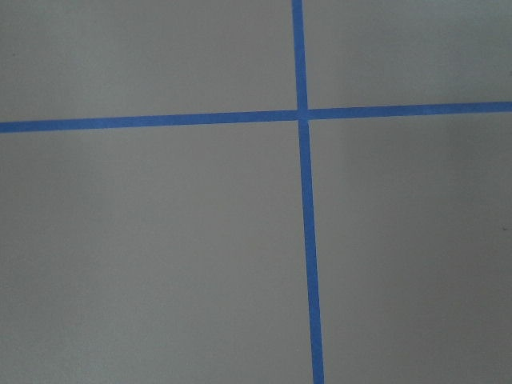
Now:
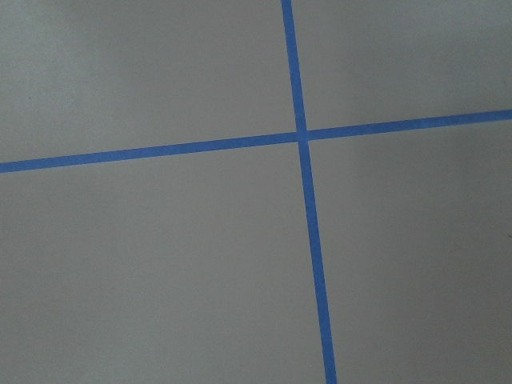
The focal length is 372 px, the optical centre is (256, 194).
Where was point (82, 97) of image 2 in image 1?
[70, 58]
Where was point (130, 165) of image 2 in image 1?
[120, 134]
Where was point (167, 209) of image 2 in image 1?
[157, 182]
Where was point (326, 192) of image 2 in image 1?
[323, 174]
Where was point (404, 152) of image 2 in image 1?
[405, 138]
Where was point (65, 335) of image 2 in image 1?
[42, 309]
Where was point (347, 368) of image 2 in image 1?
[334, 354]
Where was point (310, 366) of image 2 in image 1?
[296, 351]
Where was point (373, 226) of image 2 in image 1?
[369, 211]
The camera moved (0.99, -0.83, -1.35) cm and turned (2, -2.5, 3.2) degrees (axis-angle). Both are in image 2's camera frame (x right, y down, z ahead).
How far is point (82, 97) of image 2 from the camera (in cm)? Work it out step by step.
Match in image 1: (70, 58)
Lens distortion: small
Corrected for the turn = (70, 58) rotated by (-2, 2.5, -3.2) degrees = (85, 85)
Parallax in y = 85 - 97 = -12 px
Pixels from centre = 85 - 194 = -109 px
Depth = (focal length * move down - pixels from centre * move ahead) / parallax = (372 * (-0.83) - (-109) * (-1.35)) / (-12) = (-308.76 - 147.15) / (-12) = -455.91 / (-12) = 38.0 cm
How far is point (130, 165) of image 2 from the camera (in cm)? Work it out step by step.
Match in image 1: (120, 134)
Lens distortion: small
Corrected for the turn = (120, 134) rotated by (-2, 2.5, -3.2) degrees = (136, 155)
Parallax in y = 155 - 165 = -10 px
Pixels from centre = 155 - 194 = -39 px
Depth = (focal length * move down - pixels from centre * move ahead) / parallax = (372 * (-0.83) - (-39) * (-1.35)) / (-10) = (-308.76 - 52.65) / (-10) = -361.41 / (-10) = 36.1 cm
